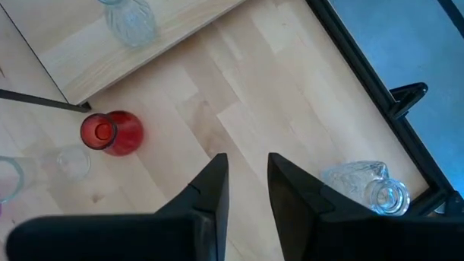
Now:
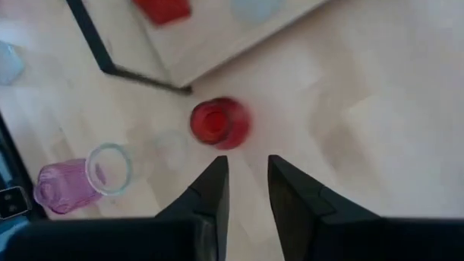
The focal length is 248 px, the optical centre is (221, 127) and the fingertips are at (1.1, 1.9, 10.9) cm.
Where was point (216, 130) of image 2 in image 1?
[105, 137]
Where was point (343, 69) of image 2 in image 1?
[213, 85]
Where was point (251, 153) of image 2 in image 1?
[147, 156]
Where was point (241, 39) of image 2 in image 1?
[127, 64]
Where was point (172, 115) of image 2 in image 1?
[71, 130]
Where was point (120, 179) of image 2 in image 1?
[11, 188]
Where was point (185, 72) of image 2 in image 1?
[79, 92]
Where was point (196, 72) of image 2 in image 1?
[89, 92]
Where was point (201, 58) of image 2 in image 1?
[93, 80]
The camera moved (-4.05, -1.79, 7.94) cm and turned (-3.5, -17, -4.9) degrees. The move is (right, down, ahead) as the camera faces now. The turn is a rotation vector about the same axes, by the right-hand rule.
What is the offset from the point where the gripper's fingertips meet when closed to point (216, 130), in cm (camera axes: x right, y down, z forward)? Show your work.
Match in image 1: (105, 137)
Lens distortion: small
Without the rotation = (105, 137) rotated by (3.5, 17, 4.9) degrees = (186, 115)
Disparity in x = 186 − 216 = -30 px
Pixels from centre = 186 − 221 = -35 px
Depth = (focal length × move right − pixels from centre × move ahead) ÷ disparity = (248 × (-4.05) − (-35) × 7.94) ÷ (-30) = (-1004.4 − (-277.9)) ÷ (-30) = -726.5 ÷ (-30) = 24.2 cm
Right of the camera = (x − centre x) × depth ÷ focal length = (216 − 221) × 24.2 ÷ 248 = -0.5 cm
Down from the camera = (y − centre y) × depth ÷ focal length = (130 − 127) × 24.2 ÷ 248 = 0.3 cm
From the fingertips = (right, down, depth) − fingertips = (-0.5, 0.3, 24.2) − (1.1, 1.9, 10.9) = (-1.6, -1.6, 13.3) cm
Would closing now pinch that exact spot? no
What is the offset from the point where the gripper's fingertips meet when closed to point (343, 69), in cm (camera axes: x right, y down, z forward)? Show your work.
Match in image 1: (213, 85)
Lens distortion: small
Without the rotation = (213, 85) rotated by (3.5, 17, 4.9) degrees = (293, 70)
Disparity in x = 293 − 343 = -50 px
Pixels from centre = 293 − 221 = 72 px
Depth = (focal length × move right − pixels from centre × move ahead) ÷ disparity = (248 × (-4.05) − 72 × 7.94) ÷ (-50) = (-1004.4 − 571.68) ÷ (-50) = -1576.08 ÷ (-50) = 31.5 cm
Right of the camera ≈ 15.6 cm
Down from the camera ≈ -7.4 cm
From the fingertips = (right, down, depth) − fingertips = (15.6, -7.4, 31.5) − (1.1, 1.9, 10.9) = (14.5, -9.3, 20.6) cm
Would closing now pinch that exact spot? no
